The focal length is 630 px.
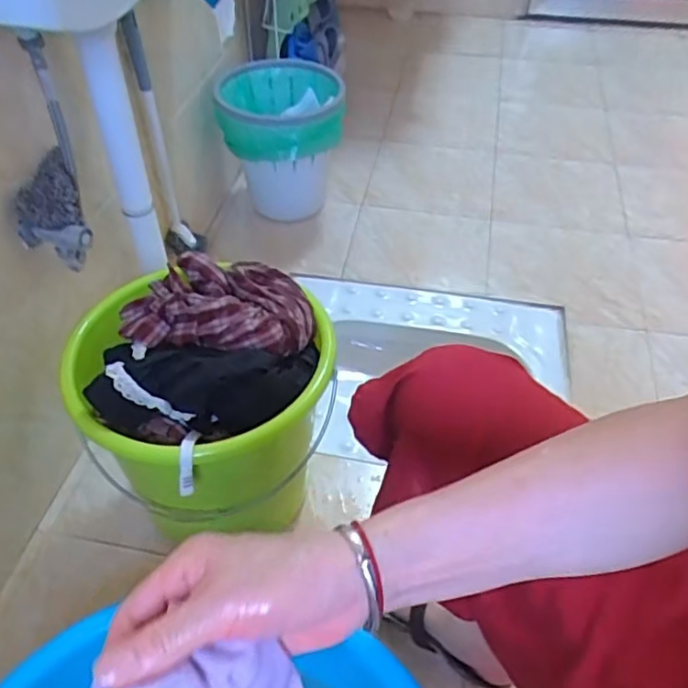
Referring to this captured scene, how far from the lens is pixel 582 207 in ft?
4.69

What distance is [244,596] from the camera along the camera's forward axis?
282 mm

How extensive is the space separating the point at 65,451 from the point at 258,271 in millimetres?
390

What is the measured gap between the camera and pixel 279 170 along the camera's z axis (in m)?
1.23

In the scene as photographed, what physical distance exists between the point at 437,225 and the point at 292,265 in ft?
1.13

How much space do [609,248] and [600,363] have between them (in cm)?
34.4

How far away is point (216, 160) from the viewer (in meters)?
1.29

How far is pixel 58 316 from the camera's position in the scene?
33.58 inches

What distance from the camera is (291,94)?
51.27 inches

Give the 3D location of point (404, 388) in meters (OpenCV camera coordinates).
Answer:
(0.048, 0.035, 0.499)

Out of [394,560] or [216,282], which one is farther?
[216,282]

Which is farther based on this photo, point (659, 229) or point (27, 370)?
point (659, 229)

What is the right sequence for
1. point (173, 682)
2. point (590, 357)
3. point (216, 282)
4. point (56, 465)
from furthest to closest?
point (590, 357) > point (56, 465) > point (216, 282) > point (173, 682)

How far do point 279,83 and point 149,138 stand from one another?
1.194ft

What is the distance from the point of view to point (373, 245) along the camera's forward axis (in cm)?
133.2

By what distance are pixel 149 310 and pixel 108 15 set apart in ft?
1.54

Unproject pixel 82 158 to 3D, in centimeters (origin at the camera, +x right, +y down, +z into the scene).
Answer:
(-35.7, -25.3, 85.4)

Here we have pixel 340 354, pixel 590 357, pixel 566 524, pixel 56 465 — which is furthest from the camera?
pixel 340 354

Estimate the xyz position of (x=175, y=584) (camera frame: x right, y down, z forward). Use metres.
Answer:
(-0.081, 0.116, 0.303)

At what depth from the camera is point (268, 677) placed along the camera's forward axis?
303 mm

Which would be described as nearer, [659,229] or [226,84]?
[226,84]

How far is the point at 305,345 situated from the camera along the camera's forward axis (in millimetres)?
744

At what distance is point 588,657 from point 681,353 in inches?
33.53
